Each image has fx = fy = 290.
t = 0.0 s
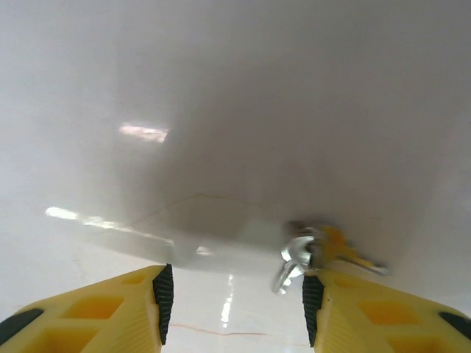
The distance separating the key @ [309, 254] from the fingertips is 0.025 metres.
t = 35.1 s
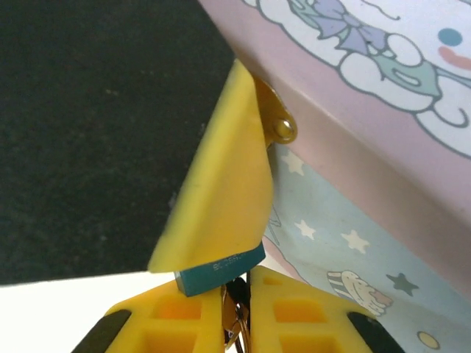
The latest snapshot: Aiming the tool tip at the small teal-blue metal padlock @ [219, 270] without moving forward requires 0.005 metres left and 0.020 metres up.
